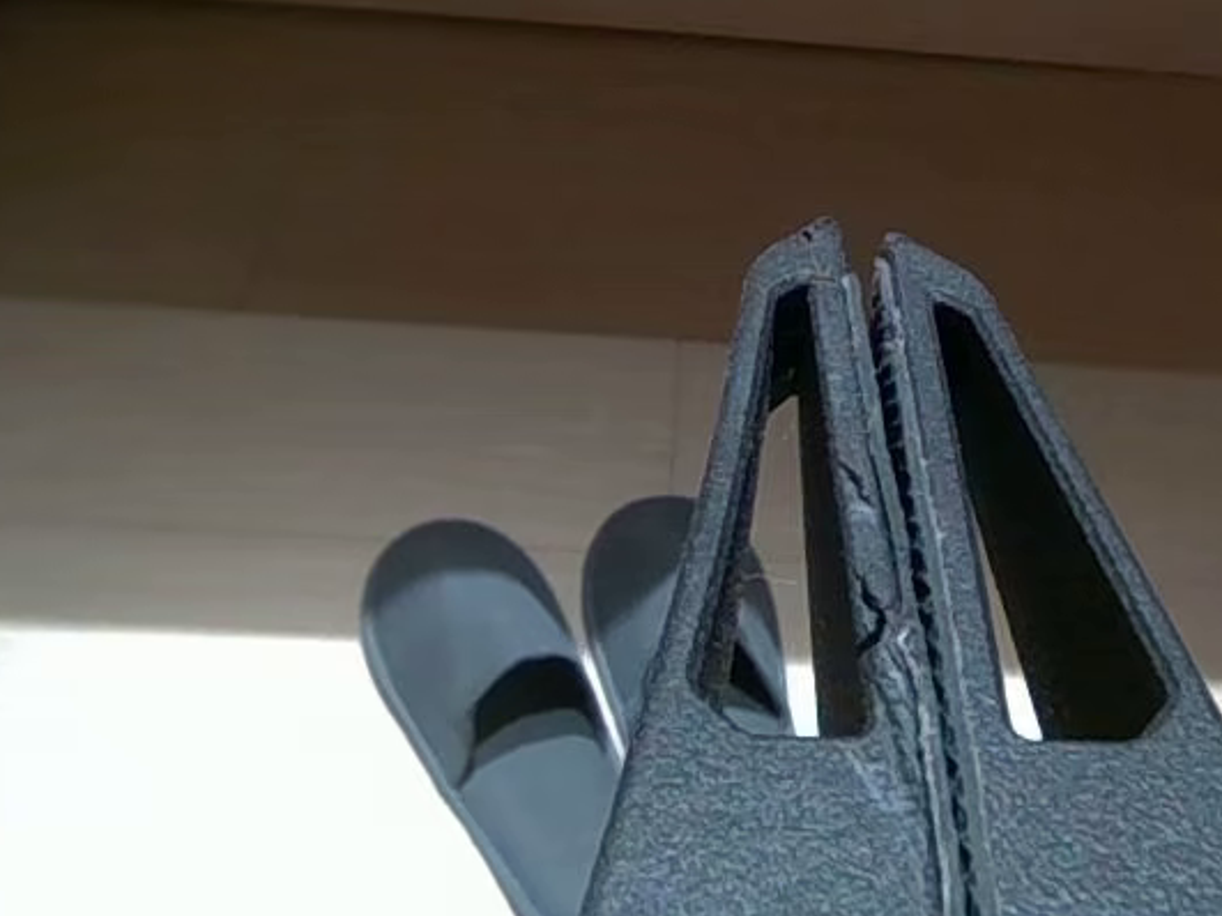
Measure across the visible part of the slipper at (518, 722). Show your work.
Actual span ≈ 9.4 cm
Edges: (429, 768), (587, 688)
Apparent span = √((587 − 429)² + (768 − 688)²) = 177 px
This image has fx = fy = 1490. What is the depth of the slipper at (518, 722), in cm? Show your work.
Depth = focal length × actual span ÷ apparent span = 1490 × 9.4 ÷ 177 = 79.1 cm
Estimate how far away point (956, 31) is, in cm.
134.3
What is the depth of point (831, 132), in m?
1.26
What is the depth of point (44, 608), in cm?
85.7
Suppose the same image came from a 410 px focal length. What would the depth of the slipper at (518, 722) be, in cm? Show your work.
Depth = focal length × actual span ÷ apparent span = 410 × 9.4 ÷ 177 = 21.8 cm
